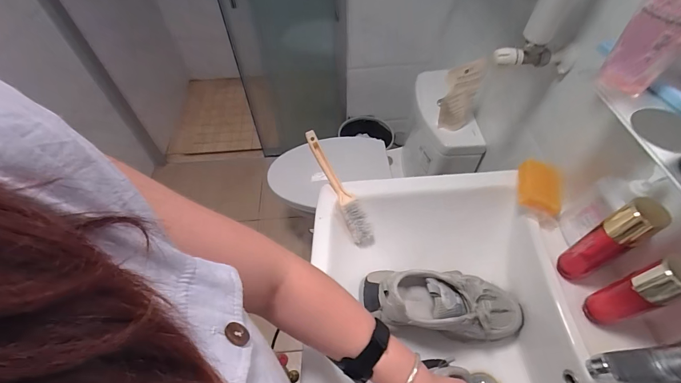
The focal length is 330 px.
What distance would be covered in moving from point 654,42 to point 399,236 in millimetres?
446

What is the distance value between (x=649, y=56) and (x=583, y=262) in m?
0.28

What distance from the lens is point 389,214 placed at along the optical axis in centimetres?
63.4

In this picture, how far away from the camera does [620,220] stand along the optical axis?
418mm

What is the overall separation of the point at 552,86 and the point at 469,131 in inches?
10.71

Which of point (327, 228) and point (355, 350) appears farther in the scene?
point (327, 228)

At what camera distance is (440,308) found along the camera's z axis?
1.639 ft

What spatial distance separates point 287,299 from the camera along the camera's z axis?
0.32 metres

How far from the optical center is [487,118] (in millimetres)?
864

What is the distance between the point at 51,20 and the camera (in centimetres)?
108.2

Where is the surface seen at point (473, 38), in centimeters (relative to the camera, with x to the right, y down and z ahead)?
(50.1, -57.9, 123.1)

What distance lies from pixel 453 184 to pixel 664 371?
36.7cm

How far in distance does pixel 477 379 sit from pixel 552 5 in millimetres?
635

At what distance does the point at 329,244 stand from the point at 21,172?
0.50 meters

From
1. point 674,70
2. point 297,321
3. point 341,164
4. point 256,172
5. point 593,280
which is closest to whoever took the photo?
point 297,321

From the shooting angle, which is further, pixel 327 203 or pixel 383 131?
pixel 383 131

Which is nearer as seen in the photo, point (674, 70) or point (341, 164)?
point (674, 70)

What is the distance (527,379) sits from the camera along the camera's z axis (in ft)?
1.73

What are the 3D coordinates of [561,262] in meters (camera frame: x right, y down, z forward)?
(0.351, 0.113, 0.518)

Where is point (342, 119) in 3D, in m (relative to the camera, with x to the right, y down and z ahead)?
(0.010, -0.350, 1.590)

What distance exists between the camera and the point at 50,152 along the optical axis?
0.526 ft

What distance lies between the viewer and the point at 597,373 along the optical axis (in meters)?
0.36

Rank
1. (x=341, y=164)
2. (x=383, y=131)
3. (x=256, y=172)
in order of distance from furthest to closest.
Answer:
(x=256, y=172), (x=383, y=131), (x=341, y=164)
